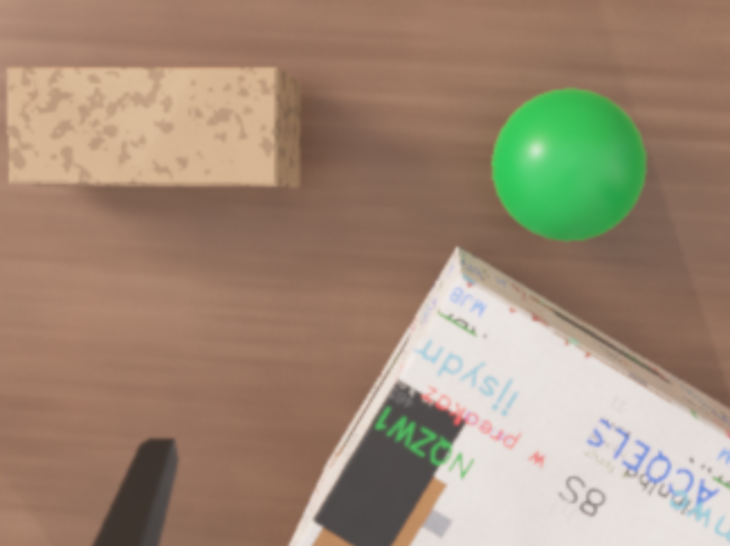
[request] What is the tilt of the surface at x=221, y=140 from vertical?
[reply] 90 deg
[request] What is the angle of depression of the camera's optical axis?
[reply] 83 deg
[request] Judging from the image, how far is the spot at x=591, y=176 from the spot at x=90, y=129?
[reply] 4.9 inches
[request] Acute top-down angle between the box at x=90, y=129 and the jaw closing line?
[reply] 1 deg
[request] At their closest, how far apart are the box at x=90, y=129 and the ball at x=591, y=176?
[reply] 2.1 inches
